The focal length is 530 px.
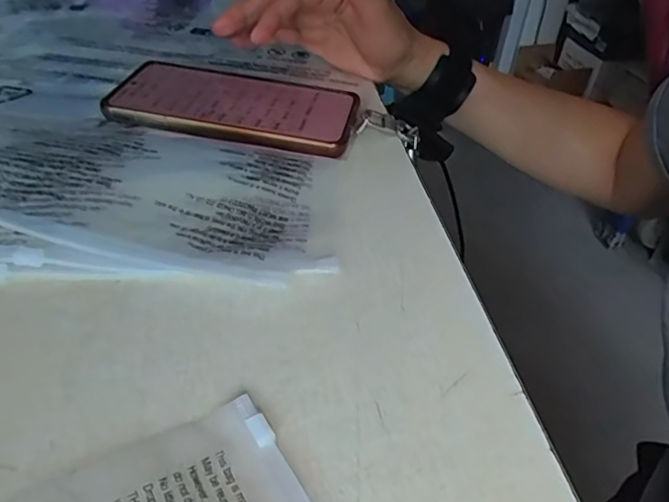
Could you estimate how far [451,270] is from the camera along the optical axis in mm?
264

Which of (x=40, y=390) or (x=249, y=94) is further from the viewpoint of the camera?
(x=249, y=94)

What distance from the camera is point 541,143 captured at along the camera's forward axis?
0.437 meters

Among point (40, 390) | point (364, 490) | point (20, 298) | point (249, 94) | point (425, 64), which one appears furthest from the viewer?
point (425, 64)

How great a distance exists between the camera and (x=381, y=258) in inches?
10.58

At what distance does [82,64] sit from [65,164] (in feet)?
0.562

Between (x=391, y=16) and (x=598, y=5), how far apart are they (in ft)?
5.726

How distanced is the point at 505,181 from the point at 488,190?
1.8 centimetres

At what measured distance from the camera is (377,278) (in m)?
0.257

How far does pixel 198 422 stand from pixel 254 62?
13.00 inches

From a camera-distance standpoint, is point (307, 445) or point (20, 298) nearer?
point (307, 445)

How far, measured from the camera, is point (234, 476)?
7.09 inches

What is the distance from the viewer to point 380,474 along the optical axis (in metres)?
0.187

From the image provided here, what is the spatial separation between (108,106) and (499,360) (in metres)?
0.280

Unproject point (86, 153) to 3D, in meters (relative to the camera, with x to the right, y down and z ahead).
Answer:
(-0.135, -0.053, 0.288)

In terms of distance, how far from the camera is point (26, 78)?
380mm

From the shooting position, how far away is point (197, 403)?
0.671 feet

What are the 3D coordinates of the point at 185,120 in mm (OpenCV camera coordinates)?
(-94, -83, 336)

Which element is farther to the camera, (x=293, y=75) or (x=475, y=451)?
(x=293, y=75)

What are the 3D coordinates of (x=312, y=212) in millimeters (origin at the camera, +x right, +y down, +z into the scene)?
(-12, -21, 286)

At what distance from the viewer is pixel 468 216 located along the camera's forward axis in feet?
1.595

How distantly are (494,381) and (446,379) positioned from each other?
0.066ft

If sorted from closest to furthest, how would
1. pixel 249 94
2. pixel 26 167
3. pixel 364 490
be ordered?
pixel 364 490 → pixel 26 167 → pixel 249 94
